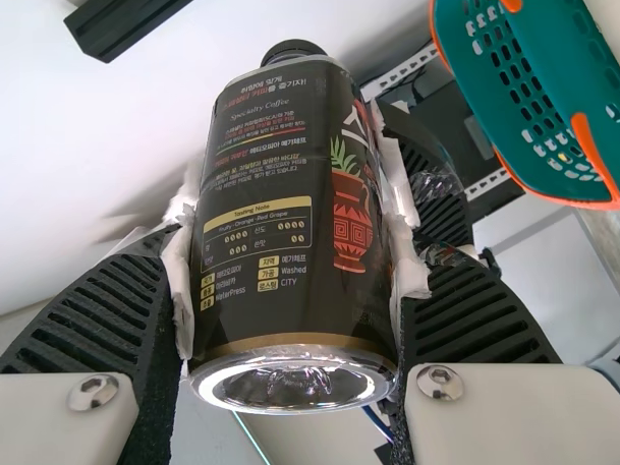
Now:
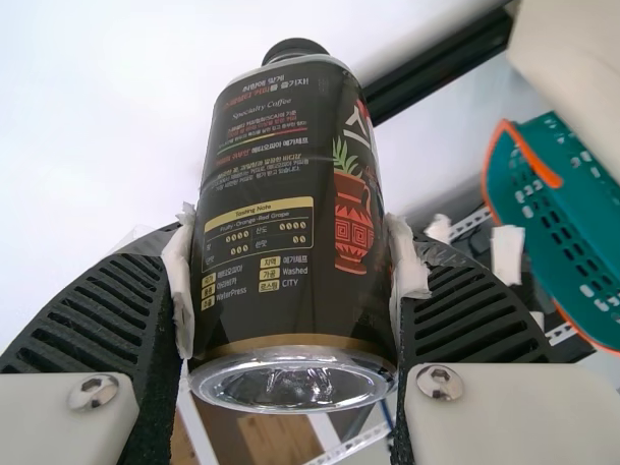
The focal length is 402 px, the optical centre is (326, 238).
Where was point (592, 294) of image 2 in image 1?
[531, 139]
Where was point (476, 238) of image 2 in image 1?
[421, 82]
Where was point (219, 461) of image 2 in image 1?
hidden
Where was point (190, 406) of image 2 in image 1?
hidden
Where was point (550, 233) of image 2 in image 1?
[498, 72]
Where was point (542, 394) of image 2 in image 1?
on the gripper
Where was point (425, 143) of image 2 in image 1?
out of view
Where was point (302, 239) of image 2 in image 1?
moved
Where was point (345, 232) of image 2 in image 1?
moved
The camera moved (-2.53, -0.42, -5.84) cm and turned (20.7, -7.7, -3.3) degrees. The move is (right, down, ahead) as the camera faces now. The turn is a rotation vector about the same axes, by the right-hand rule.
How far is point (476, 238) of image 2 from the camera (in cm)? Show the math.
In image 1: (421, 82)
Lens distortion: small
Without the rotation = (421, 82) rotated by (-20.7, 7.7, 3.3) degrees = (477, 238)
Shift in x = 477 - 476 = 1 px, too small to triangulate
Depth ≈ 125.9 cm
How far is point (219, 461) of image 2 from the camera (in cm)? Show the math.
In image 1: hidden, so can't triangulate
Depth ≈ 118.5 cm
